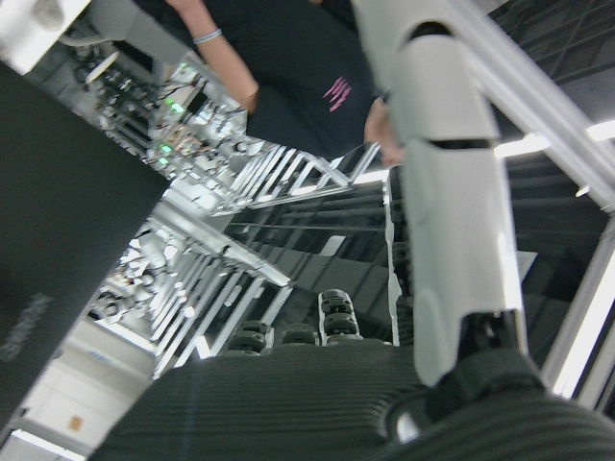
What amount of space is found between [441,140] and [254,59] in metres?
1.199

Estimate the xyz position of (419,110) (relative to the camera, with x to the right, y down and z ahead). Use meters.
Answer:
(0.029, -0.032, 0.115)

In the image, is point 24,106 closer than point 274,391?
No

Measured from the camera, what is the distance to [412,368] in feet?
0.349

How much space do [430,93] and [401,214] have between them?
76mm

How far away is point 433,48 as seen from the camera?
0.406ft

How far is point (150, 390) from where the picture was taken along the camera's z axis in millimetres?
101

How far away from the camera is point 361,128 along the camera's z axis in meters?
1.398

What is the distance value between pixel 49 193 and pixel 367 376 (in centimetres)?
52.2

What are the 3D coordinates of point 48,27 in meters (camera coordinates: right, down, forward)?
(-0.439, -0.349, 0.747)

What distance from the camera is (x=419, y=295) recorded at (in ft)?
0.347

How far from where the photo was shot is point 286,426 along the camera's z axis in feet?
0.294

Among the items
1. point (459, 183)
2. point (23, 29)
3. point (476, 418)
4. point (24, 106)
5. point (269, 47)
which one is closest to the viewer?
point (476, 418)

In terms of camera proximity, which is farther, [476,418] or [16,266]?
[16,266]

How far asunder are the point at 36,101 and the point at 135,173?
0.132 metres

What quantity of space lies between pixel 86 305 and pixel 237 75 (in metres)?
0.811

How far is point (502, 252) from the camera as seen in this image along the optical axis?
10.1 centimetres

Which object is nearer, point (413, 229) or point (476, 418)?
point (476, 418)

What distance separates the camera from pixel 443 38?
124 mm

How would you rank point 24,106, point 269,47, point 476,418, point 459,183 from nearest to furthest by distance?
point 476,418 < point 459,183 < point 24,106 < point 269,47

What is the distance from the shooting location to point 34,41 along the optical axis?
2.416 ft

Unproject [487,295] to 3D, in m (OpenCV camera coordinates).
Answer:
(0.039, 0.013, 0.097)

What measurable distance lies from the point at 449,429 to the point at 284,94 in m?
1.257
